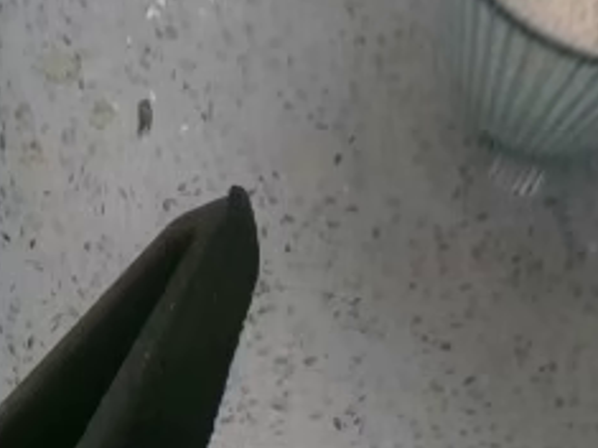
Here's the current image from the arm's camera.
distance the point at (594, 148) and the point at (1, 26)
(in centimeters) Tell me briefly.
18.8 centimeters or so.
What's the range from the camera to the point at (6, 161), in centimeters? Tell me briefly.
Roughly 27.8 centimeters from the viewpoint.
What is the distance between the point at (95, 115) and the point at (398, 329), measured point to point, in centimeters? Answer in a sentence.
That's roughly 11.4 centimeters.
Check whether the point at (594, 148) lies at a greater depth than the point at (1, 26).
nope
Kindly provide the distance between the point at (578, 11) and the point at (515, 253). (in centimeters) Answer in a sentence.
That's roughly 8.2 centimeters.
Say whether the point at (398, 329) is located less than 55 centimeters from the camera that shot this.
yep
distance camera the point at (578, 11)
(in centimeters) Tell me briefly.
Somewhere near 26.0 centimeters.
